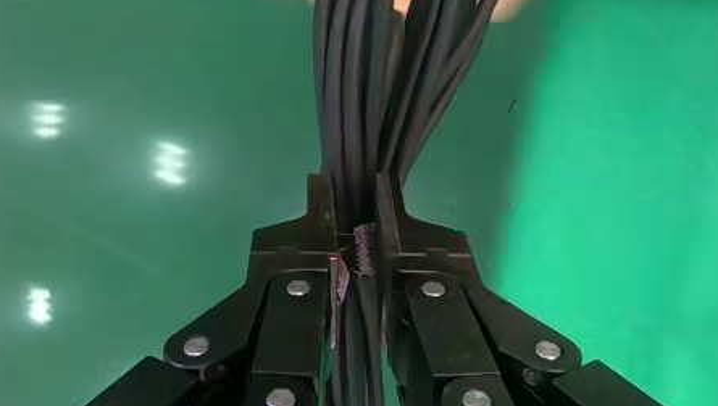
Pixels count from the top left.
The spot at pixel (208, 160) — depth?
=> The depth is 64.1 cm.
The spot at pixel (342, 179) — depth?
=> The depth is 16.6 cm.
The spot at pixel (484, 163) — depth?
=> The depth is 46.3 cm.
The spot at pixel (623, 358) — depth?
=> The depth is 42.7 cm.
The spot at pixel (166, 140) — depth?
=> The depth is 67.6 cm.
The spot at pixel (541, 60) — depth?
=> The depth is 43.1 cm.
